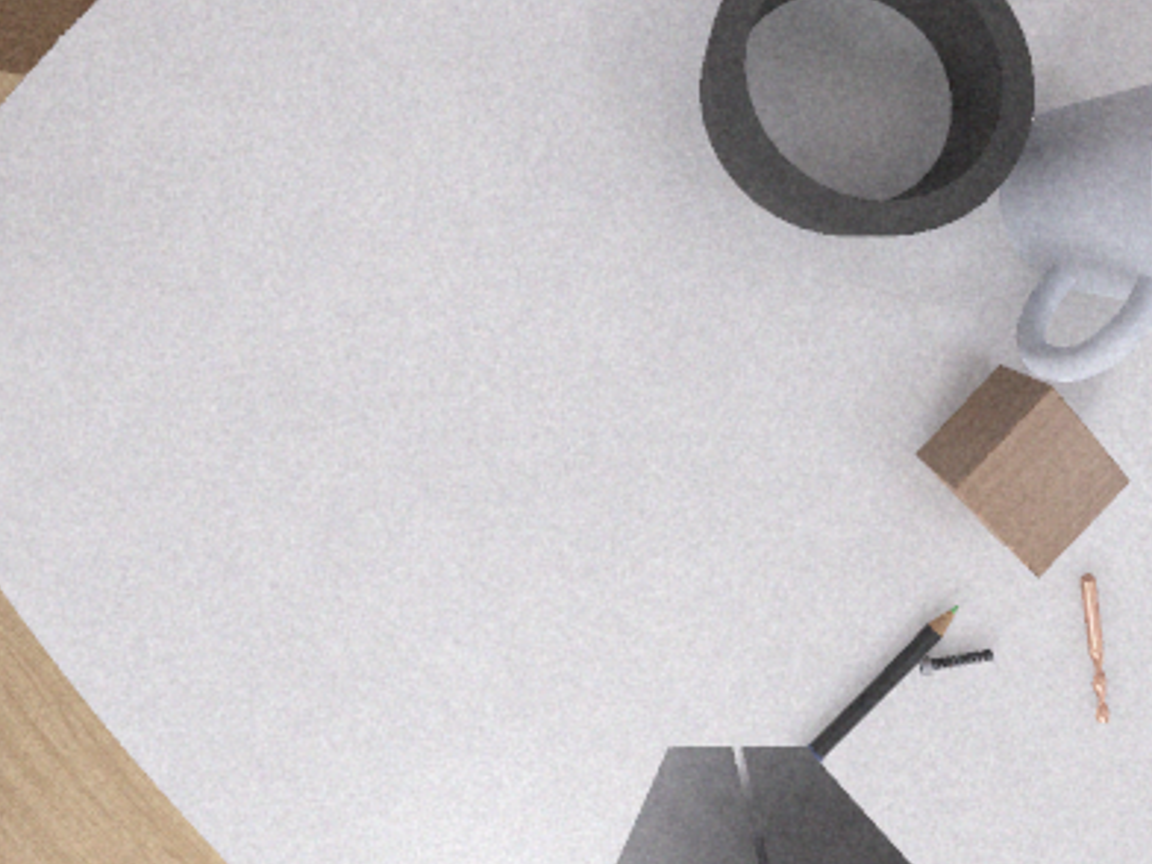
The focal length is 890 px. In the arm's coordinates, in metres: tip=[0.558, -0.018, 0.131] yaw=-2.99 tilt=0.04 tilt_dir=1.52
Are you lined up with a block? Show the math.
Block: pixel (1024, 465)
Where the gripper would land: (679, 415)
Error right in the picture ≈ 0.108 m
Error up in the picture ≈ -0.003 m
Picture right, in the arm's axes = (cos(yaw), sin(yaw)) = (cos(-2.99), sin(-2.99)) = (-0.989, -0.151)
Picture up, in the arm's axes = (-sin(yaw), cos(yaw)) = (0.151, -0.989)
Move = error right × picture right + error up × picture up = 0.108 × (-0.989, -0.151) + (-0.003) × (0.151, -0.989) = (-0.107, -0.013) m
Target = tip + move = (0.558, -0.018) + (-0.107, -0.013) = (0.451, -0.031) m
Length of the move = √((-0.107)² + (-0.013)²) = 0.108 m
Lined up (within 0.02 m)? 0.108 ≥ 0.02, so no
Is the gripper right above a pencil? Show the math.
Pencil: pixel (880, 686)
Where the gripper would land: (679, 415)
Error right in the picture ≈ 0.079 m
Error up in the picture ≈ -0.100 m
Picture right, in the arm's axes = (cos(yaw), sin(yaw)) = (cos(-2.99), sin(-2.99)) = (-0.989, -0.151)
Picture up, in the arm's axes = (-sin(yaw), cos(yaw)) = (0.151, -0.989)
Move = error right × picture right + error up × picture up = 0.079 × (-0.989, -0.151) + (-0.100) × (0.151, -0.989) = (-0.093, 0.087) m
Target = tip + move = (0.558, -0.018) + (-0.093, 0.087) = (0.465, 0.069) m
Length of the move = √((-0.093)² + 0.087²) = 0.127 m
Lined up (within 0.02 m)? 0.127 ≥ 0.02, so no
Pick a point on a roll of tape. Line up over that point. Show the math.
Roll of tape: pixel (938, 13)
Where the gripper would land: (679, 415)
Error right in the picture ≈ 0.080 m
Error up in the picture ≈ 0.140 m
Picture right, in the arm's axes = (cos(yaw), sin(yaw)) = (cos(-2.99), sin(-2.99)) = (-0.989, -0.151)
Picture up, in the arm's axes = (-sin(yaw), cos(yaw)) = (0.151, -0.989)
Move = error right × picture right + error up × picture up = 0.080 × (-0.989, -0.151) + 0.140 × (0.151, -0.989) = (-0.058, -0.151) m
Target = tip + move = (0.558, -0.018) + (-0.058, -0.151) = (0.500, -0.169) m
Length of the move = √((-0.058)² + (-0.151)²) = 0.162 m
Lined up before moving (within 0.02 m)? 0.162 ≥ 0.02, so no
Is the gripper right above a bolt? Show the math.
Bolt: pixel (953, 659)
Where the gripper would land: (679, 415)
Error right in the picture ≈ 0.109 m
Error up in the picture ≈ -0.090 m
Picture right, in the arm's axes = (cos(yaw), sin(yaw)) = (cos(-2.99), sin(-2.99)) = (-0.989, -0.151)
Picture up, in the arm's axes = (-sin(yaw), cos(yaw)) = (0.151, -0.989)
Move = error right × picture right + error up × picture up = 0.109 × (-0.989, -0.151) + (-0.090) × (0.151, -0.989) = (-0.121, 0.073) m
Target = tip + move = (0.558, -0.018) + (-0.121, 0.073) = (0.437, 0.055) m
Length of the move = √((-0.121)² + 0.073²) = 0.141 m
Lined up (within 0.02 m)? 0.141 ≥ 0.02, so no
